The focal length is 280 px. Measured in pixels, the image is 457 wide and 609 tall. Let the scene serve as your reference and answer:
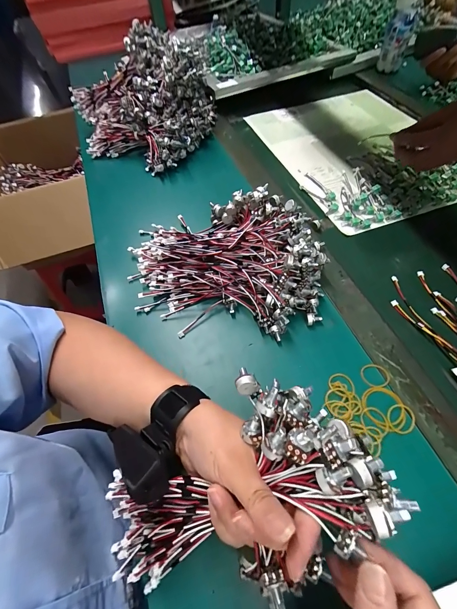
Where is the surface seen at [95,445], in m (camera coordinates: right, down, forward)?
(-0.210, 0.222, 0.449)

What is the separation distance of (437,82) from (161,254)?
2.560 feet

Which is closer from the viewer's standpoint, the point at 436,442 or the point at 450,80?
the point at 436,442

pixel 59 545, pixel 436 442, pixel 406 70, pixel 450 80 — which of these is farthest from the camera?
pixel 406 70

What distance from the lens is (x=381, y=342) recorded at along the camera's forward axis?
1.179 feet

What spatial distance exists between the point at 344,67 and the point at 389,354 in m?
0.81

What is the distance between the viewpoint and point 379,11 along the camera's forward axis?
2.631 feet

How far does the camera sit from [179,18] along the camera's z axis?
101.9 centimetres

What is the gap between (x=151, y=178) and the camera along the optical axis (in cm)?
57.3

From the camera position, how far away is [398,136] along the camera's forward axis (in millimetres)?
453

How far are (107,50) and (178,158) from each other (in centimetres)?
64.1

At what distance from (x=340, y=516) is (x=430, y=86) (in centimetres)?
90.8

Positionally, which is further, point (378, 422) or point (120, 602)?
point (378, 422)

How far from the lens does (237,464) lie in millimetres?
199

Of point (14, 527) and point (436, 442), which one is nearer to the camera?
point (14, 527)

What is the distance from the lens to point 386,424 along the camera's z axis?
0.31m

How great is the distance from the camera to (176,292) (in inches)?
16.05

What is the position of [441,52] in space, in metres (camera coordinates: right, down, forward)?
(0.457, -0.542, 0.611)

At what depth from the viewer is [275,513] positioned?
0.572 ft

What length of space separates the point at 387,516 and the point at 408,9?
3.299 ft

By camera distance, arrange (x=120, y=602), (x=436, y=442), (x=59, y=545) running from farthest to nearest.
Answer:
1. (x=436, y=442)
2. (x=120, y=602)
3. (x=59, y=545)

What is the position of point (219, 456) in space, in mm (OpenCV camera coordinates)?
(-6, 110, 205)

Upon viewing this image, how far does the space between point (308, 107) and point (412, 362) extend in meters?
0.67
